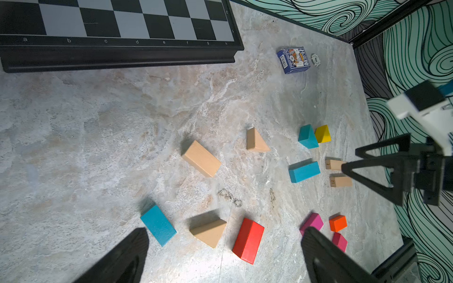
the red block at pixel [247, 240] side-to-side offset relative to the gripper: 0.041 metres to the right.
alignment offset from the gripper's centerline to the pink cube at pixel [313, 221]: 0.203 metres to the right, then 0.218 metres down.
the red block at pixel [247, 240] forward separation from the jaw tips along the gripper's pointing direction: 0.109 metres.
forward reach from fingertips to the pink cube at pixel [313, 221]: 0.182 metres.
